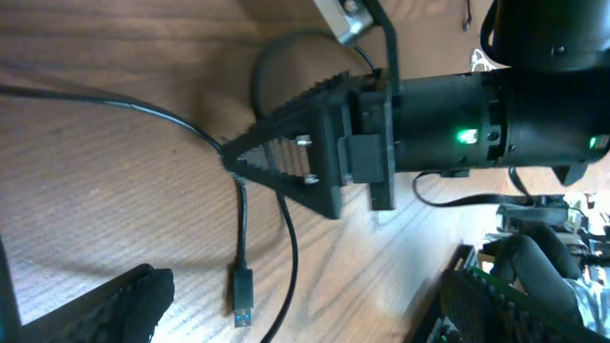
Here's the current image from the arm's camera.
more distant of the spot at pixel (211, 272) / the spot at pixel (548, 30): spot at pixel (211, 272)
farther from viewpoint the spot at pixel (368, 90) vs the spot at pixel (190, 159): spot at pixel (190, 159)
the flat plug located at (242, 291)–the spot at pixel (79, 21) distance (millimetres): 194
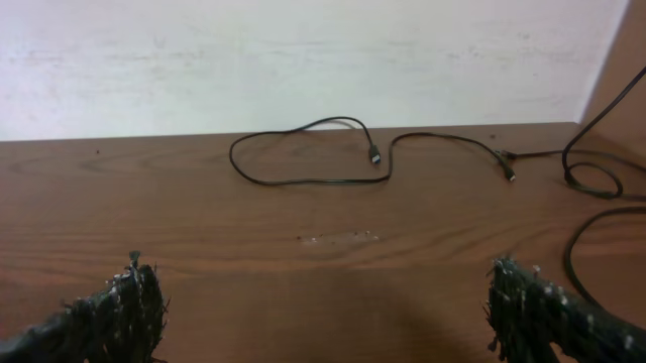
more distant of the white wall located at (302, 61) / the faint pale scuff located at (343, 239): white wall
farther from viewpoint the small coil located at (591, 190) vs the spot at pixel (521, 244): small coil located at (591, 190)
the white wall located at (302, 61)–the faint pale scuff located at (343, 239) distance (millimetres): 330
